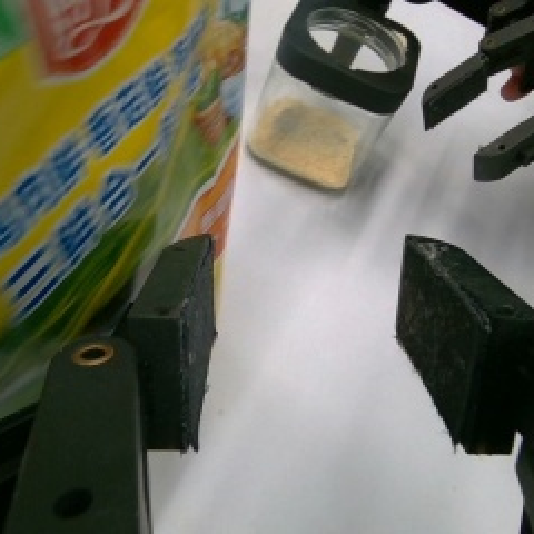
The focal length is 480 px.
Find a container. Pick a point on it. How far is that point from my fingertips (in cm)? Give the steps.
Where the fingertips would meet: at (304, 294), depth ~ 11.2 cm
Container: at (343, 70), depth ~ 24.2 cm
Ahead = object depth - fingertip depth = 24.2 - 11.2 = 13.0 cm
Right of the fingertips ~ 3.2 cm
Down from the fingertips ~ -10.5 cm
Straight-line distance = sqrt(ahead**2 + right**2 + down**2) = sqrt(13.0**2 + 3.2**2 + (-10.5)**2) = 17.0 cm
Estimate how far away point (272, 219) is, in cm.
28.4
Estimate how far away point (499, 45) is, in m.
0.245
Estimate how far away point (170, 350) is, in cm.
7.5
